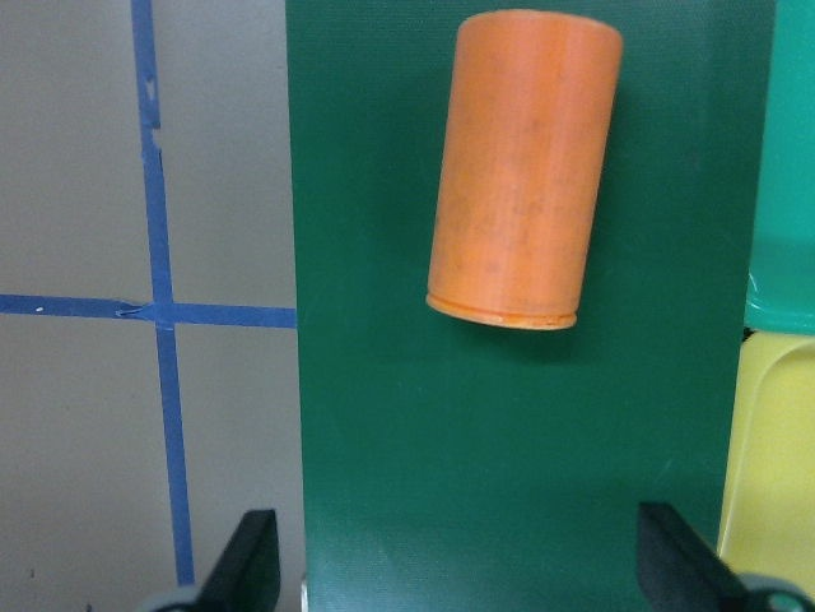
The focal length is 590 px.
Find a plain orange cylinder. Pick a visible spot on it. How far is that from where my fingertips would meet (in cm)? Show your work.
Where the fingertips would meet: pixel (453, 519), depth ≈ 16.0 cm
Plain orange cylinder: pixel (532, 70), depth ≈ 15.2 cm
Forward = object depth − fingertip depth = 15.2 − 16.0 = -0.8 cm
Right of the fingertips ≈ 2.0 cm
Down from the fingertips ≈ -11.8 cm
Distance = √(forward² + right² + down²) = √((-0.8)² + 2.0² + (-11.8)²) = 12.0 cm
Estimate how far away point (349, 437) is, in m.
0.215
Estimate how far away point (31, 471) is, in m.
0.323
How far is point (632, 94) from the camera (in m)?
0.182
